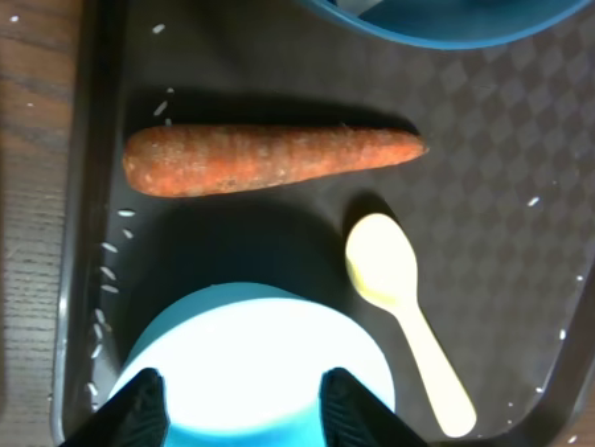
[request] Is the light blue bowl near column 431, row 24 most distant from the right or left edge of the photo?
(A) left
(B) right
[reply] A
[request] If you had to point to where the black tray near column 522, row 205 is, would you point right or left of centre?
(A) left
(B) right
[reply] B
